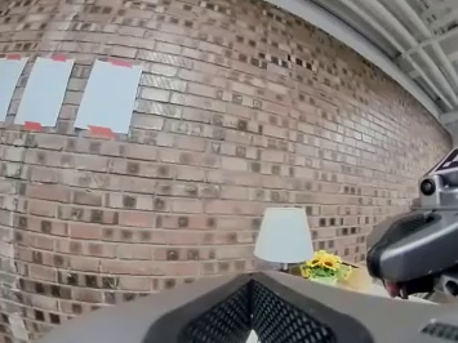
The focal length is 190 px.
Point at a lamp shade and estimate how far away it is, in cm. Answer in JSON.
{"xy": [285, 241], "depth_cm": 59.2}
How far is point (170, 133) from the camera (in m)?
0.71
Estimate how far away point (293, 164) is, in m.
0.91
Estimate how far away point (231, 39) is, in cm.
84.7
